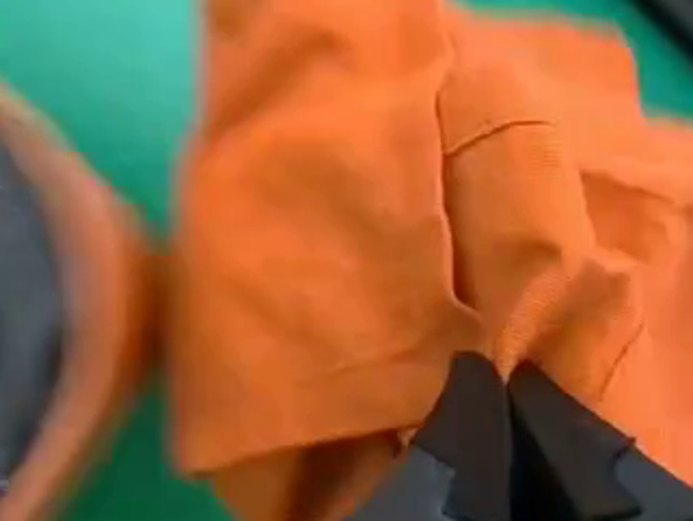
1. Say whether point (424, 476) is located less than 5 inches from the camera that shot this. Return JSON.
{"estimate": true}
2. Depth reading at the rust-orange towel near (467, 219)? Use inches. Round it. Return JSON.
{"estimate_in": 4}
3. distance camera point (422, 247)
Use inches. Round it. Return JSON.
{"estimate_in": 5}
4. quick q: point (292, 154) under 10 inches from the cam? Return JSON.
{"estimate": true}
